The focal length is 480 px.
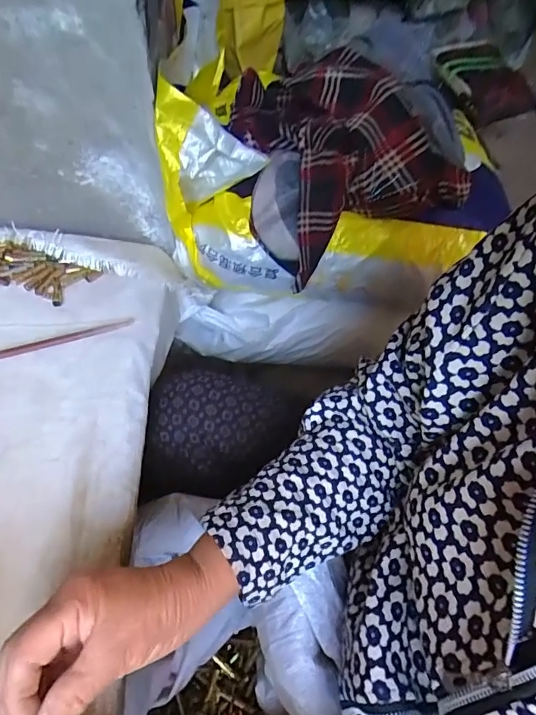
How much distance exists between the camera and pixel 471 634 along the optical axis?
244 millimetres

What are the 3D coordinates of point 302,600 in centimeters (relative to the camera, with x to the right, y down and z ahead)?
(2.9, 20.1, 39.3)

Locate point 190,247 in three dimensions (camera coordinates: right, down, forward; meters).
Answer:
(-0.100, -0.141, 0.609)

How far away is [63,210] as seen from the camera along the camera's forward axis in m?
0.536

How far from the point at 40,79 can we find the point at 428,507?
0.470m

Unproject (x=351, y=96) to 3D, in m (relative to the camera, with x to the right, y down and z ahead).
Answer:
(0.089, -0.278, 0.508)

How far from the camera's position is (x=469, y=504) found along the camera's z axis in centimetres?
26.2

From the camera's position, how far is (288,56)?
85.14 inches

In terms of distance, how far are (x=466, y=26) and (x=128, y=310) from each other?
6.535 ft

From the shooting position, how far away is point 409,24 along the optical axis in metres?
1.897

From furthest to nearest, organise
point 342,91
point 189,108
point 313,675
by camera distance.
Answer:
1. point 342,91
2. point 189,108
3. point 313,675

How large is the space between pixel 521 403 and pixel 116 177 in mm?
454

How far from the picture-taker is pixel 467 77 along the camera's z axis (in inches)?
58.91

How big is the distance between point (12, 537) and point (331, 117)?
0.509m

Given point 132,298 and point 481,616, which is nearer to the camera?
point 481,616

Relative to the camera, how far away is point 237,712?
20.34 inches

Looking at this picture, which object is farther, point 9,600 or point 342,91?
point 342,91

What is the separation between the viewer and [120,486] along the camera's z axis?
0.395 meters

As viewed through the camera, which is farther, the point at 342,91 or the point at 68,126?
the point at 342,91

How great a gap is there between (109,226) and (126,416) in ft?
0.822

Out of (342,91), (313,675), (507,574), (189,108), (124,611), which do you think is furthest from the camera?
(342,91)

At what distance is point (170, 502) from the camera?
463 mm

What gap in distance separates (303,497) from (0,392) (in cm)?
30.3
